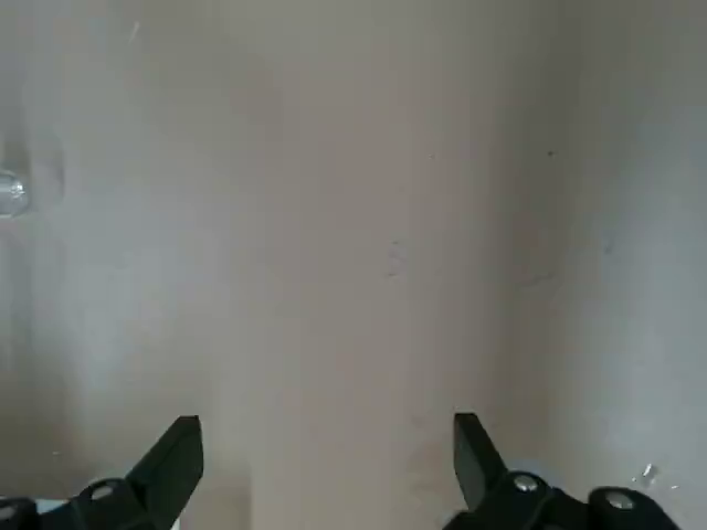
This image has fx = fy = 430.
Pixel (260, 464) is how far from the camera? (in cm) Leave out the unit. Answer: 40.8
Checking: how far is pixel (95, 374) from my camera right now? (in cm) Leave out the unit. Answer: 39.3
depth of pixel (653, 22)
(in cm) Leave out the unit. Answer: 35.6
